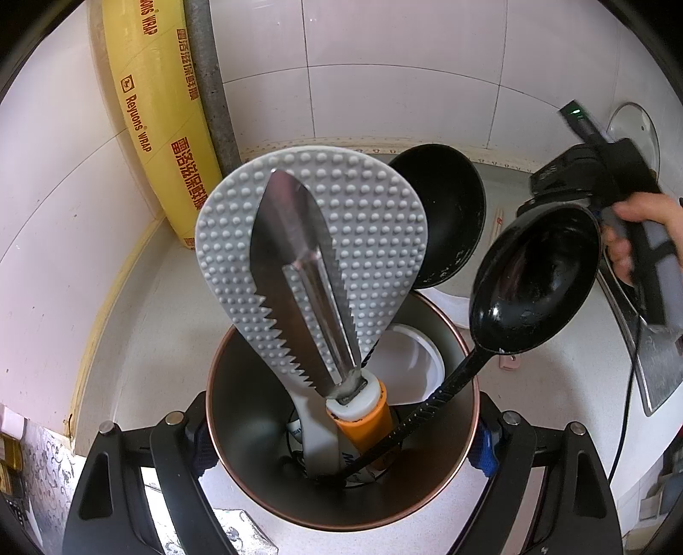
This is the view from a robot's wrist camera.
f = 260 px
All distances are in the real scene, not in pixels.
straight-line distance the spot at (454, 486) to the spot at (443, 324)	16.4 centimeters
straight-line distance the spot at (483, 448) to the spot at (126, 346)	33.0 centimeters
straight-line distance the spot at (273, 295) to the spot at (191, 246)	32.0 centimeters
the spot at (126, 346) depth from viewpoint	22.0 centimeters
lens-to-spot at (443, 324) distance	9.0 centimeters
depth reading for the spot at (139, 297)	25.1 centimeters
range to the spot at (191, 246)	31.2 centimeters
